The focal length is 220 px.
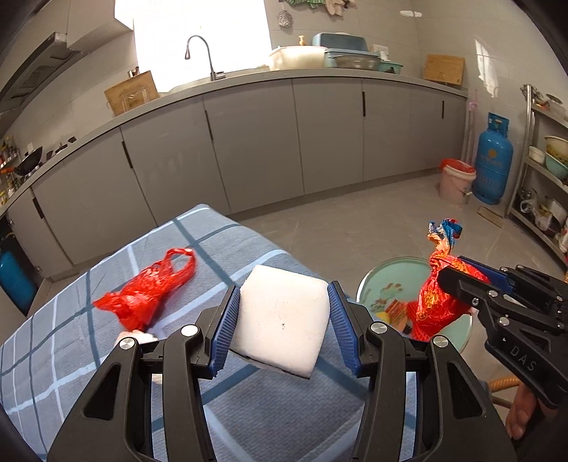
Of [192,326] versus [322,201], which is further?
[322,201]

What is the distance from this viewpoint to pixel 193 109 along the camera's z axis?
2.690 feet

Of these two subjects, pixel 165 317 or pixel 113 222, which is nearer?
pixel 165 317

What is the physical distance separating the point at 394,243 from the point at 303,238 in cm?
45.4

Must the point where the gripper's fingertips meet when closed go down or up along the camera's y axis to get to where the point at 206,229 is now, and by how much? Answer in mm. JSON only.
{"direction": "up", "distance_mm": 42}

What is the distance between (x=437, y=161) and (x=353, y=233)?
3.734ft

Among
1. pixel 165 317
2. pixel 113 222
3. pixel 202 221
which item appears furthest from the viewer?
pixel 113 222

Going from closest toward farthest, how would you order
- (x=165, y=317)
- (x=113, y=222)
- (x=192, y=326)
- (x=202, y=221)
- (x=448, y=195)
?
(x=192, y=326) < (x=165, y=317) < (x=202, y=221) < (x=113, y=222) < (x=448, y=195)

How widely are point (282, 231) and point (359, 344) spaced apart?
1078mm

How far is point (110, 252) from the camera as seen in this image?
3.463 ft

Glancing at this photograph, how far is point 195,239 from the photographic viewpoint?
12.94 inches

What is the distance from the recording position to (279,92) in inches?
34.74

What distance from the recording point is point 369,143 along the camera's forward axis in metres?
1.158

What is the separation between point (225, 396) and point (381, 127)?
140.6 cm

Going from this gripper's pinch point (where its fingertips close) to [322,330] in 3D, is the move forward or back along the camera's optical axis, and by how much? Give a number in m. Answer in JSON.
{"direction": "back", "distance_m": 0.025}

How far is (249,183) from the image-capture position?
3.659ft

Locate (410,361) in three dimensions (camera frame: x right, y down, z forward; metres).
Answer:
(0.048, 0.047, 0.060)

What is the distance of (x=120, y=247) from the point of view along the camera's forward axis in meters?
1.066

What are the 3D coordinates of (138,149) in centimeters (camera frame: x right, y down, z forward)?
(-68.2, -39.7, 82.9)

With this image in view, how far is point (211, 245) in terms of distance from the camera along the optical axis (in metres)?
0.312

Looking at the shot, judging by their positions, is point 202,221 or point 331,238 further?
point 331,238

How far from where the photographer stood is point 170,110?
78.6 centimetres

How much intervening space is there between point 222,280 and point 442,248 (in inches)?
9.76

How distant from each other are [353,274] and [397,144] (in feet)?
3.111

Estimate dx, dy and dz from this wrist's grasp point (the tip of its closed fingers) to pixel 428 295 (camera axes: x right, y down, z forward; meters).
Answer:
(0.115, 0.014, 0.008)

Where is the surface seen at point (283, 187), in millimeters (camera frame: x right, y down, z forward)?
(13, -248, 1186)

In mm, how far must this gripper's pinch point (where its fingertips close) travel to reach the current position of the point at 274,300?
14
